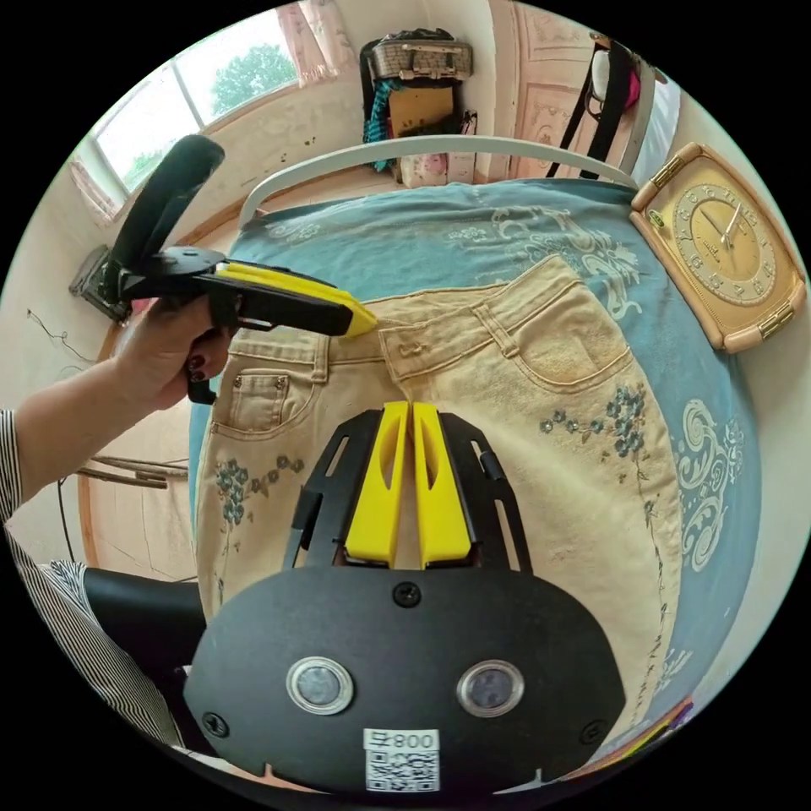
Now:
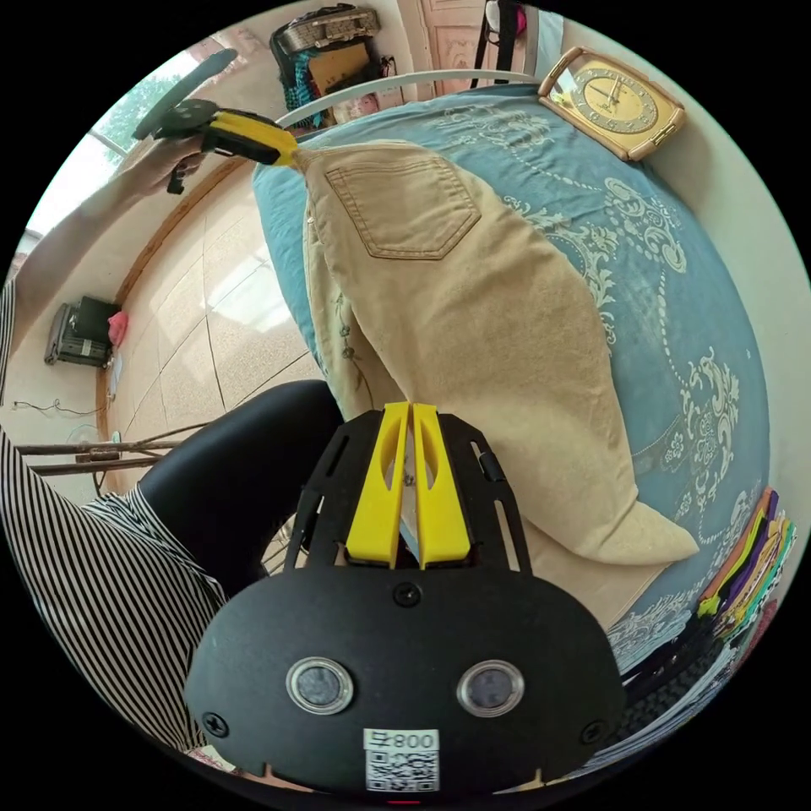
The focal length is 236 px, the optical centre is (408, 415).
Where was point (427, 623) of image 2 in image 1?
on the gripper
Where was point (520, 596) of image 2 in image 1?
on the gripper
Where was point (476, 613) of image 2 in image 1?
on the gripper
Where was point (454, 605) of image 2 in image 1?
on the gripper
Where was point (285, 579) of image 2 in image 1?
on the gripper
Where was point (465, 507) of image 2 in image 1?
on the gripper
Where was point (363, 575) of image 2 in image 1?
on the gripper
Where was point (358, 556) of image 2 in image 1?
on the gripper
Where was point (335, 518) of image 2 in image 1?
on the gripper
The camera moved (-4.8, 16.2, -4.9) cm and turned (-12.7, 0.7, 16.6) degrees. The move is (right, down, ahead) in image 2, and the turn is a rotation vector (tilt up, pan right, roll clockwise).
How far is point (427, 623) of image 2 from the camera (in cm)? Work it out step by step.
Same point in image 1: it moves with the camera, so can't triangulate
Depth by eye ≈ 3.9 cm
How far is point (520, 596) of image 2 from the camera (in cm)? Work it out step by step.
Same point in image 1: it moves with the camera, so can't triangulate
Depth by eye ≈ 4.3 cm
